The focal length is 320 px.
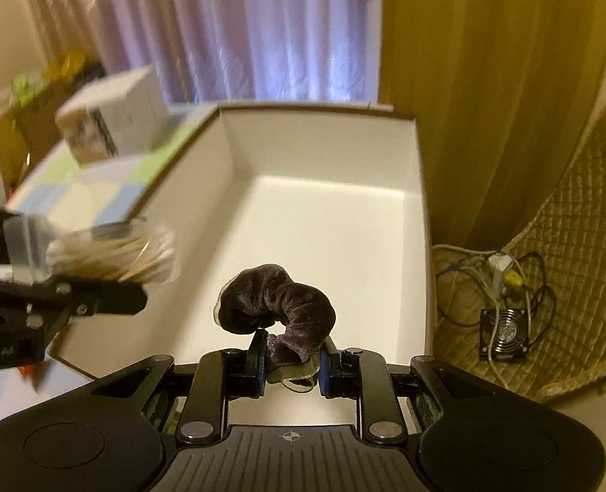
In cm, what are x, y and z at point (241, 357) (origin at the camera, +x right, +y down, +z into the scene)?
(-2.0, 3.7, 10.1)

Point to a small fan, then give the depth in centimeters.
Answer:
[507, 332], 56.0 centimeters

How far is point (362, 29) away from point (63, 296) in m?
1.448

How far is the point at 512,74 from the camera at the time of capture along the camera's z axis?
47.1cm

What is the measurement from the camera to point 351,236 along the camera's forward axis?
1.226ft

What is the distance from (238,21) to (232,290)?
4.962 feet

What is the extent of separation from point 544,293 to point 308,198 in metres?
0.566

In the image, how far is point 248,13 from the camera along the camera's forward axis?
1.165m

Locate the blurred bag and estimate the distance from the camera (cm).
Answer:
(120, 255), 13.6 cm

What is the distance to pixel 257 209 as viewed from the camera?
41.2cm

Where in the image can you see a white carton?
[115, 117]

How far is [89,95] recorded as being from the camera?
47.0 cm

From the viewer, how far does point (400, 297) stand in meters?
0.314

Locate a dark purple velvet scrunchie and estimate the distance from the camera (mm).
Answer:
(279, 302), 135 mm

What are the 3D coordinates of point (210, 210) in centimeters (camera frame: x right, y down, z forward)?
(-11.8, -4.6, 39.8)

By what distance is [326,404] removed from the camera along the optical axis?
0.824 ft

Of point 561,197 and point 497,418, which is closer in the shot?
point 497,418

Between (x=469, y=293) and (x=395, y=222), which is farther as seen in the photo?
(x=469, y=293)

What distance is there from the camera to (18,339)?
7.6cm

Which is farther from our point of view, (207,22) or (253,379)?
(207,22)

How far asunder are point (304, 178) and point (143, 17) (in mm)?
1394
